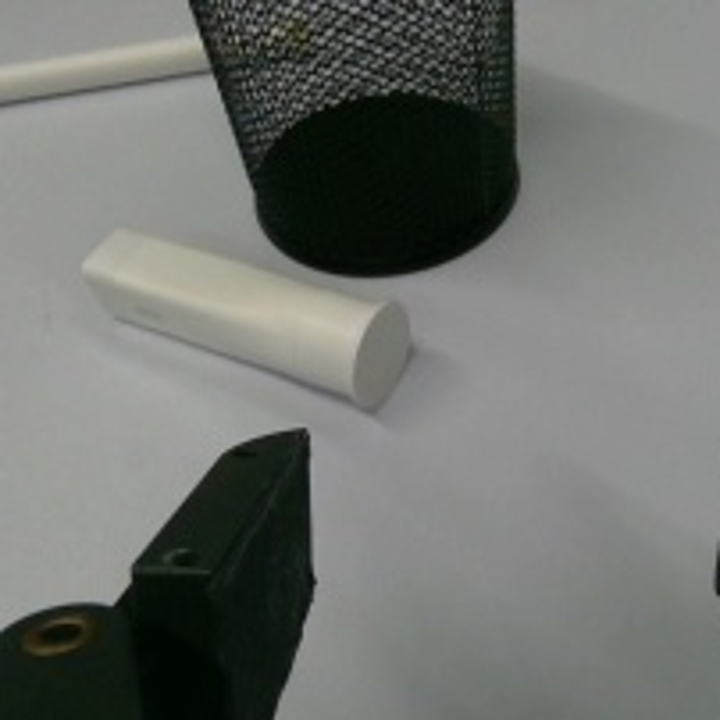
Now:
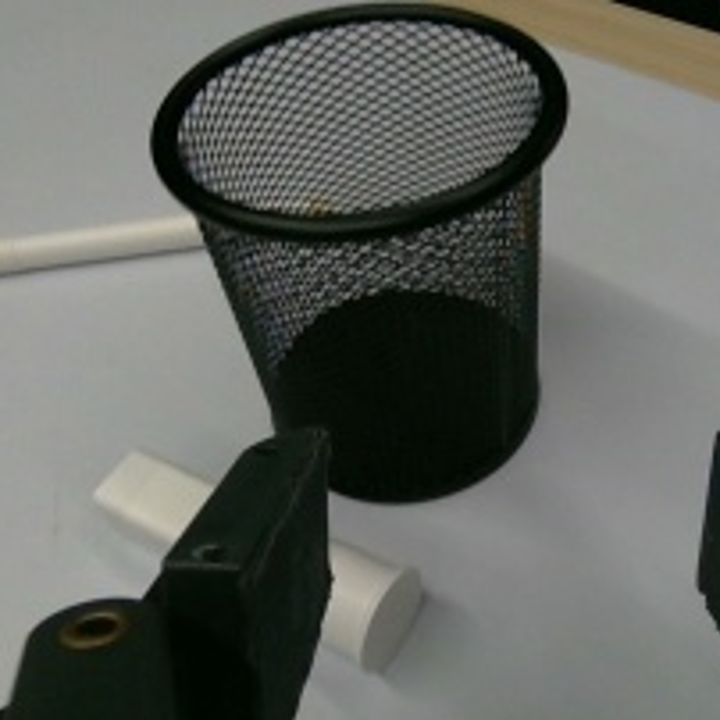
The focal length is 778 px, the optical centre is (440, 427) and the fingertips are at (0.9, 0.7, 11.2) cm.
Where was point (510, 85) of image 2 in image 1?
out of view
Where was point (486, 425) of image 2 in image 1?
[468, 205]
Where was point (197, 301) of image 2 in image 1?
[180, 122]
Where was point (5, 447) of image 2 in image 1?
out of view
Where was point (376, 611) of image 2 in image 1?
[361, 343]
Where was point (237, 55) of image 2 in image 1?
out of view
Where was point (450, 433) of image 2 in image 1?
[432, 214]
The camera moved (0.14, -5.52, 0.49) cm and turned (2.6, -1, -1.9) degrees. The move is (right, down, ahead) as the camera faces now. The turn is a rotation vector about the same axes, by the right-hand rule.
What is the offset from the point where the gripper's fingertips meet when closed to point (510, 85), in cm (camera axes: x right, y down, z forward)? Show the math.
Match in image 1: out of view, so can't triangulate
Depth by eye ≈ 18.6 cm
Right of the camera = (x − centre x) × depth / focal length = (510 − 440) × 18.6 / 778 = 1.7 cm
Down from the camera = (y − centre y) × depth / focal length = (85 − 427) × 18.6 / 778 = -8.2 cm
From the fingertips = (right, down, depth) − fingertips = (1.7, -8.2, 18.6) − (0.9, 0.7, 11.2) = (0.8, -8.9, 7.4) cm
If I closed now, would that point be between the fingertips? no
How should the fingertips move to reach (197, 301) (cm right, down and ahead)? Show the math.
Match in image 1: (180, 122)
Lens distortion: small
Corrected for the turn = (180, 122) rotated by (-2.6, 1, 1.9) degrees = (209, 156)
Disparity in y = 156 − 301 = -145 px
Pixels from centre = 156 − 427 = -271 px
Depth = (focal length × move down − pixels from centre × move ahead) / disparity = (778 × (-5.52) − (-271) × 0.49) / (-145) = (-4294.56 − (-132.79)) / (-145) = -4161.77 / (-145) = 28.7 cm
Right of the camera = (x − centre x) × depth / focal length = (197 − 440) × 28.7 / 778 = -9.0 cm
Down from the camera = (y − centre y) × depth / focal length = (301 − 427) × 28.7 / 778 = -4.6 cm
From the fingertips = (right, down, depth) − fingertips = (-9.0, -4.6, 28.7) − (0.9, 0.7, 11.2) = (-9.9, -5.3, 17.5) cm
If I closed now, would that point be between the fingertips? no
